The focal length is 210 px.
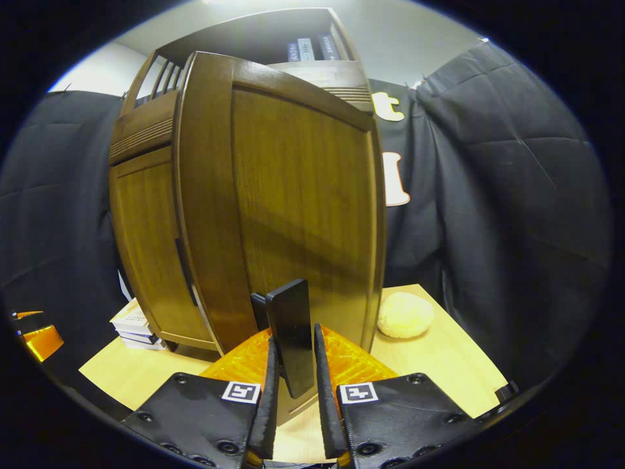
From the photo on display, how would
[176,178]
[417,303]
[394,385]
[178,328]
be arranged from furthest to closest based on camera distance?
1. [417,303]
2. [178,328]
3. [176,178]
4. [394,385]

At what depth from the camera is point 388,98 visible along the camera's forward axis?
1073 millimetres

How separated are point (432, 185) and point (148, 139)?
134.9cm

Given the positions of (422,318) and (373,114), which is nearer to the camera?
(373,114)

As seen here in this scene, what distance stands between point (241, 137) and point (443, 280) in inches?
50.20

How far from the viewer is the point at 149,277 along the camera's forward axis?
35.4cm

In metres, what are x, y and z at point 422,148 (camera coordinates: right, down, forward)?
(0.706, -0.620, 1.086)

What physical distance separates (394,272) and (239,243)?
121.7 centimetres

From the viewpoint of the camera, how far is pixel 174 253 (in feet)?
1.108

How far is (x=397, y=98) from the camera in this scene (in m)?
1.074

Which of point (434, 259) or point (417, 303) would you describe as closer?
point (417, 303)

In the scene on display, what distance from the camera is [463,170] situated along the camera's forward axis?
2.720ft

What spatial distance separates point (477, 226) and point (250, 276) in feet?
3.464

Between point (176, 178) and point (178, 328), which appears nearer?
point (176, 178)

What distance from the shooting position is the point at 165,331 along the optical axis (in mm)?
408

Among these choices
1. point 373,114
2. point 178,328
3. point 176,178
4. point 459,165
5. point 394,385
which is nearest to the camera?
point 394,385

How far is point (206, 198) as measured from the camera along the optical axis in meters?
0.106

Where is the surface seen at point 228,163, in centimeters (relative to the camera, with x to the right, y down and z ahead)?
(-5.1, -5.0, 11.4)

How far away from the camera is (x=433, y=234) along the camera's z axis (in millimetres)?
1115

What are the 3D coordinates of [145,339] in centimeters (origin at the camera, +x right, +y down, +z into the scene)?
(-52.5, 37.8, 41.7)

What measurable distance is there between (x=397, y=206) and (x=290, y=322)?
117.6 centimetres

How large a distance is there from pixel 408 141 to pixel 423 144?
0.107 meters

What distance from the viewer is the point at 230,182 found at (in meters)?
0.118
